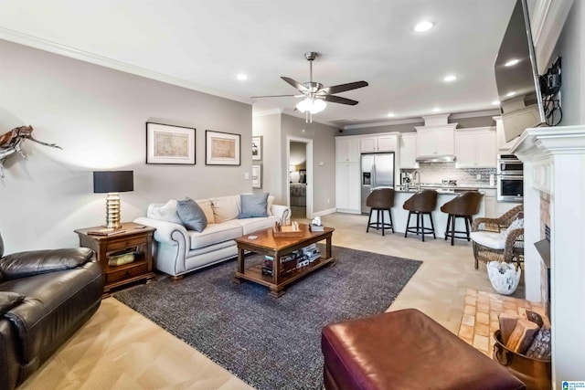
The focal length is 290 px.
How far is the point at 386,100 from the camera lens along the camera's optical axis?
5.44 m

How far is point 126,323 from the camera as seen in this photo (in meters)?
2.29

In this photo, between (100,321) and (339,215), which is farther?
(339,215)

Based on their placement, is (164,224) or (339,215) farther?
(339,215)

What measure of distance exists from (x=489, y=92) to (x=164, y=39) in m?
5.08

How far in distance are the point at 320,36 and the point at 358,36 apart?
38 centimetres

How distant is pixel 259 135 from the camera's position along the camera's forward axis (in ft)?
21.5

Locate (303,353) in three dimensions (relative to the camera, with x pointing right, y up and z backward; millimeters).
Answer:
(76, -1064, -1915)

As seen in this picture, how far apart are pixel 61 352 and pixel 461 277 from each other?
3.73 meters

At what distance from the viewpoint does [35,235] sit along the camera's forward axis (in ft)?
9.55

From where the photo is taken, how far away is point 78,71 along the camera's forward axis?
3.16 metres

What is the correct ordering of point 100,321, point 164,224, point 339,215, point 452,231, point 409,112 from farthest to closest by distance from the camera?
1. point 339,215
2. point 409,112
3. point 452,231
4. point 164,224
5. point 100,321

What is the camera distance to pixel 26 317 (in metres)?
1.58

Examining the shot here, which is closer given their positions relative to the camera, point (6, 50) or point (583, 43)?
point (583, 43)

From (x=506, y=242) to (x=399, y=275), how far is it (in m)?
1.12

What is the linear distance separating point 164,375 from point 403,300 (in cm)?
206

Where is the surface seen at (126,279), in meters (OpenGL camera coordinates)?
(-1.73, -0.89, -2.99)

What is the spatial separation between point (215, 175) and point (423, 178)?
17.5 ft

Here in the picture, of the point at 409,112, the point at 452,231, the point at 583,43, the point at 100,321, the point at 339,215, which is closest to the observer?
the point at 583,43

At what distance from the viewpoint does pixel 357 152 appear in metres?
7.89

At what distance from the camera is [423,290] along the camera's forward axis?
291 centimetres

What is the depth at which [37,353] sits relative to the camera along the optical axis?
165cm

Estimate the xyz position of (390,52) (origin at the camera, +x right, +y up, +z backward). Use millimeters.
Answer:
(1112, 1614, -3238)
